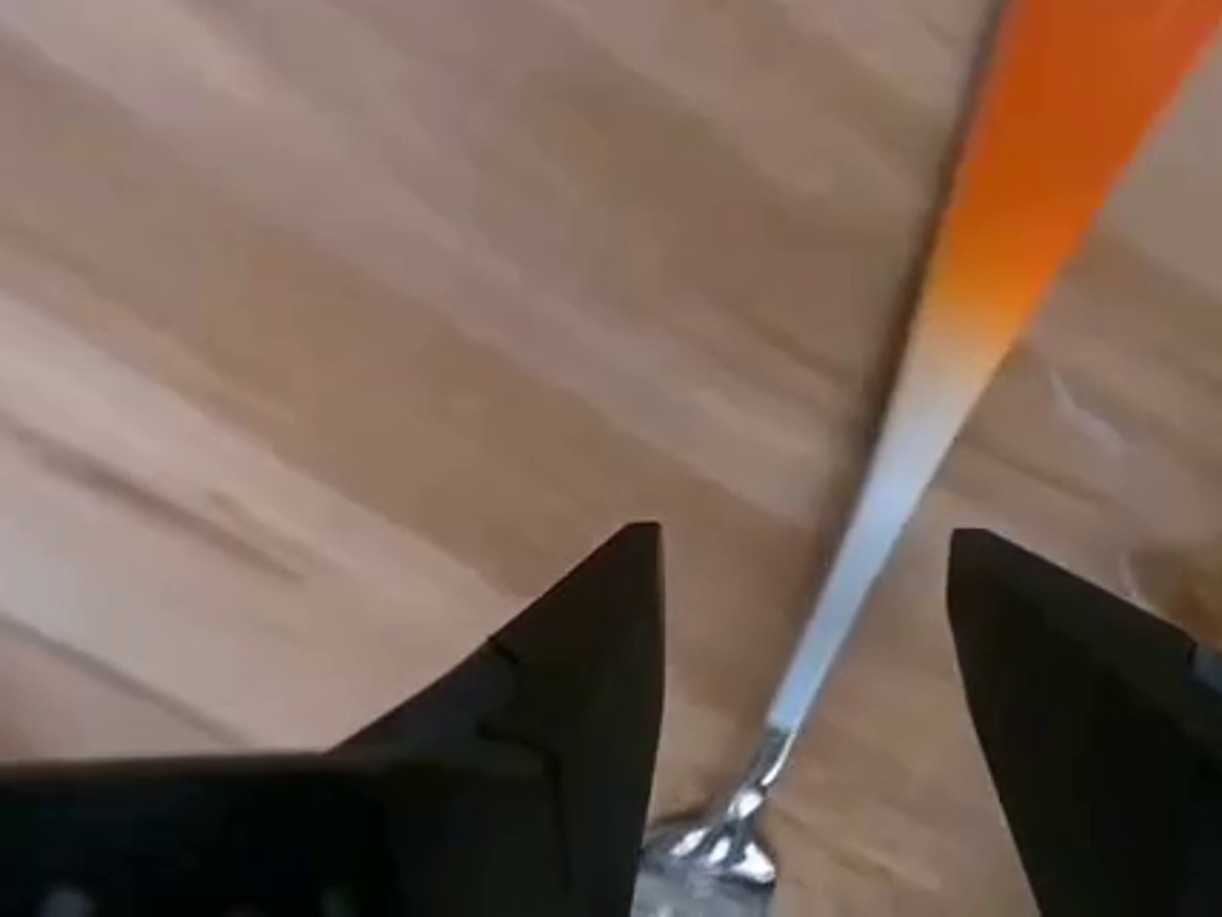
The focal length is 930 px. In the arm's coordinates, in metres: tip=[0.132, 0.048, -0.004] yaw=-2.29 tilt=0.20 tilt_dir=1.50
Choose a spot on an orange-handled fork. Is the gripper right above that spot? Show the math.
Orange-handled fork: at (1072, 87)
Where the gripper would land: (837, 523)
Gap right in the image: about 0.020 m
Gap up in the image: about 0.052 m
Image right, in the arm's axes = (cos(yaw), sin(yaw)) = (cos(-2.29), sin(-2.29)) = (-0.659, -0.752)
Image up, in the arm's axes = (-sin(yaw), cos(yaw)) = (0.752, -0.659)
Move = gap right * image right + gap up * image up = 0.020 * (-0.659, -0.752) + 0.052 * (0.752, -0.659) = (0.026, -0.049) m
Target = tip + move = (0.132, 0.048) + (0.026, -0.049) = (0.158, -0.001) m
Length of the move = sqrt(0.026^2 + (-0.049)^2) = 0.055 m
Lined up (within 0.02 m)? 0.055 >= 0.02, so no
